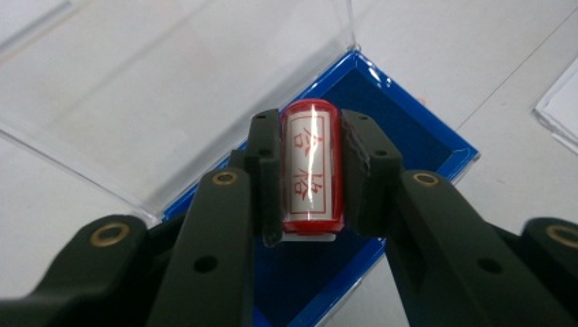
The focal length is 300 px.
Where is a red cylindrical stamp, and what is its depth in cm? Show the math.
Pixel: (310, 119)
Opposite edges: (310, 99), (314, 234)
Apparent size = √((314 − 310)² + (234 − 99)²) = 135 px
True size ≈ 4.8 cm
Distance = focal length × true size ÷ apparent size = 300 × 4.8 ÷ 135 = 10.7 cm
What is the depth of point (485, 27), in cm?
17.7
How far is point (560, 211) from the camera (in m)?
0.147
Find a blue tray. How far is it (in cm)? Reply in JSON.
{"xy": [307, 273], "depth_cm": 13.0}
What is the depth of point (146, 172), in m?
0.161
